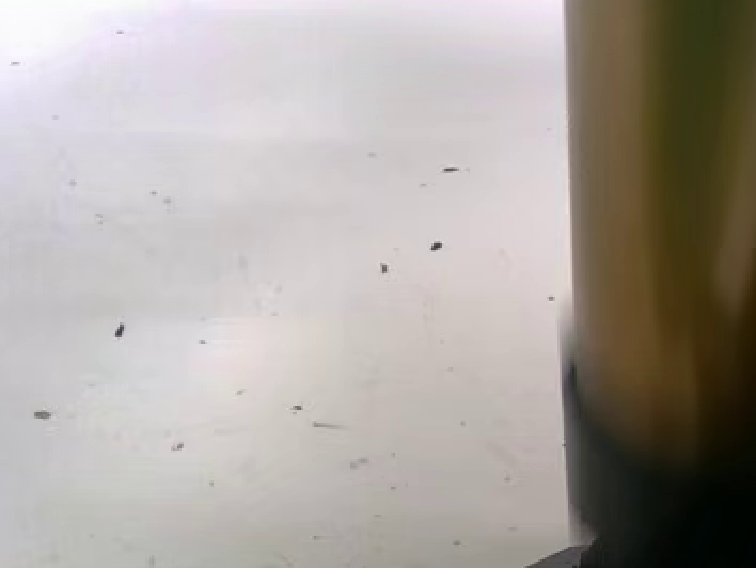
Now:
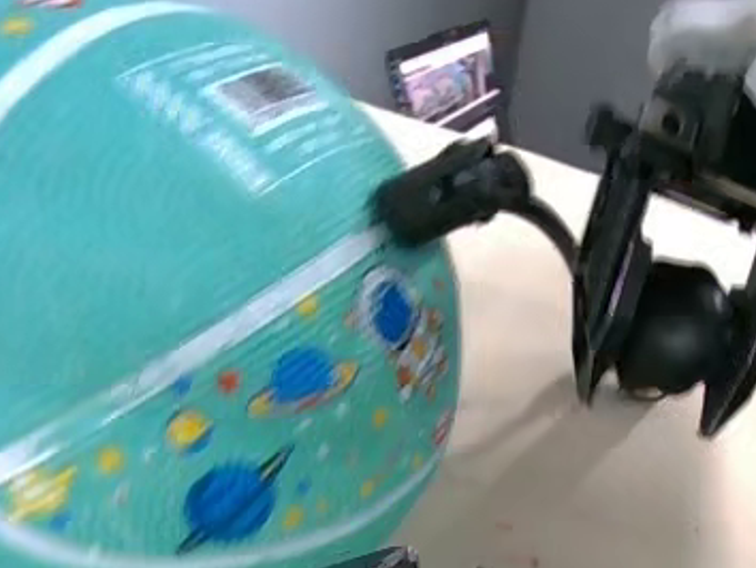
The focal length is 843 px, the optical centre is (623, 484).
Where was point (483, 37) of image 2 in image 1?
out of view
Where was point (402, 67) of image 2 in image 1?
out of view
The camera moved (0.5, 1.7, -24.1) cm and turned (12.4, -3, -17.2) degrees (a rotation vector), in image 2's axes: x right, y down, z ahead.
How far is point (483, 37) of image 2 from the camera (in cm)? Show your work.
Same point in image 1: out of view, so can't triangulate
Depth ≈ 98.1 cm
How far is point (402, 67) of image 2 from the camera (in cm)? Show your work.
Same point in image 1: out of view, so can't triangulate
Depth ≈ 80.6 cm
